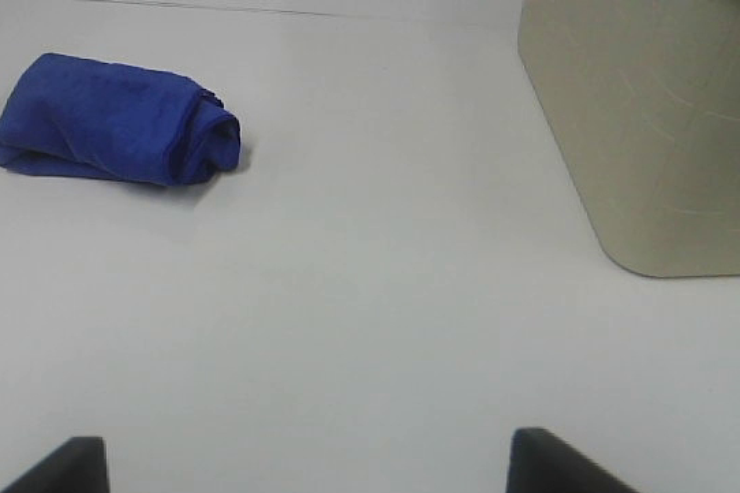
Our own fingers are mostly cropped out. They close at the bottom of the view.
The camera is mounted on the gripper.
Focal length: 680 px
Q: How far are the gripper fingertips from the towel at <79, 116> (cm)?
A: 40.6 cm.
